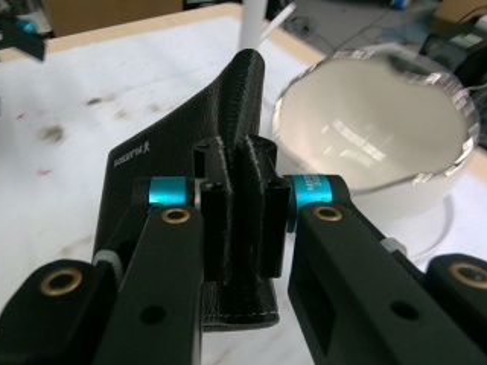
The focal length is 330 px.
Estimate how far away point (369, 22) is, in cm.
217.7
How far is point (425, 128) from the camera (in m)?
0.227
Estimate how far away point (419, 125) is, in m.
0.230
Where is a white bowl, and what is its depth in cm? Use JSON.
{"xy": [376, 117], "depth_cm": 25.0}
